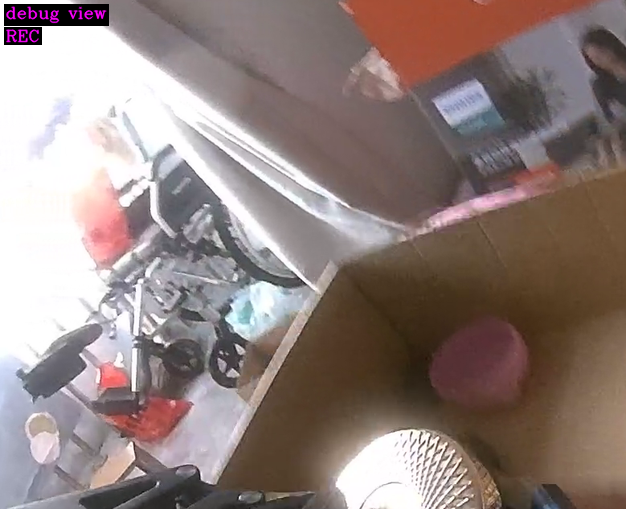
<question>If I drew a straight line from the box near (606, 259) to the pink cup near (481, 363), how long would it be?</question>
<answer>4.4 inches</answer>
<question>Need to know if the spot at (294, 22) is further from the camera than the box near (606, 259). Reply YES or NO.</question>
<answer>YES</answer>
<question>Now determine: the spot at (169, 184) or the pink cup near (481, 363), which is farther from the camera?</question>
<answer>the spot at (169, 184)</answer>
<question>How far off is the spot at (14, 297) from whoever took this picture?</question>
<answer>82.7 inches</answer>
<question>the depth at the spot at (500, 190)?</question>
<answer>44.4 inches</answer>
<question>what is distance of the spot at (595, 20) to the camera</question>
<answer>33.7 inches</answer>
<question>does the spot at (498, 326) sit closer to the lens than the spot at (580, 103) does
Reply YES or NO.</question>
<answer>YES</answer>
